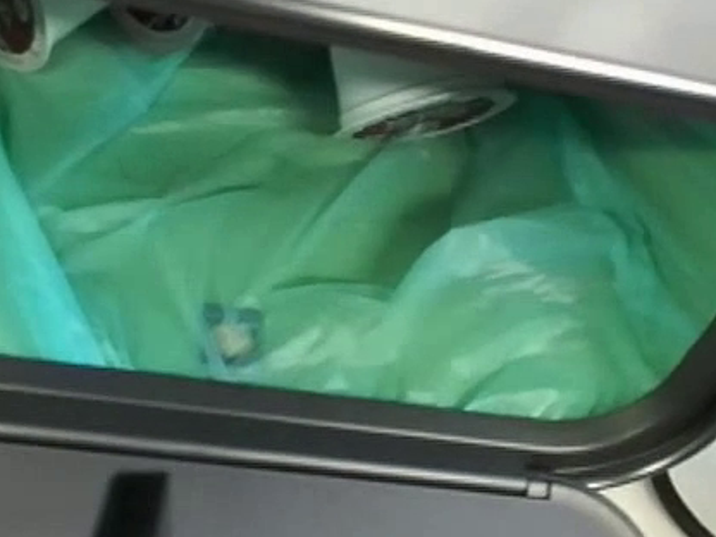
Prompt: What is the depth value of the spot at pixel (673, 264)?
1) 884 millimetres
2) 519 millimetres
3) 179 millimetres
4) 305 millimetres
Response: 4

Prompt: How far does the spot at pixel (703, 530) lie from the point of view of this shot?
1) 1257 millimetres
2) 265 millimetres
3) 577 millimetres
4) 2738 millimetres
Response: 3

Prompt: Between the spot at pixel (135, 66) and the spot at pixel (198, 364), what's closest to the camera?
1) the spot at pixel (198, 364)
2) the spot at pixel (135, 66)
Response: 1

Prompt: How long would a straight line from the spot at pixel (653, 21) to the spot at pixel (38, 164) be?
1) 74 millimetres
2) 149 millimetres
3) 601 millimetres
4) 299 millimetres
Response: 2

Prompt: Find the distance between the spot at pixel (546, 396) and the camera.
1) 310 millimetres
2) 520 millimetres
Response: 1

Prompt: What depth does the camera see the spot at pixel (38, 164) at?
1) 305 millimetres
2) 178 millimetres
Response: 1

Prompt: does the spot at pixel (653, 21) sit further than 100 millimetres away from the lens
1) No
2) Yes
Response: 2

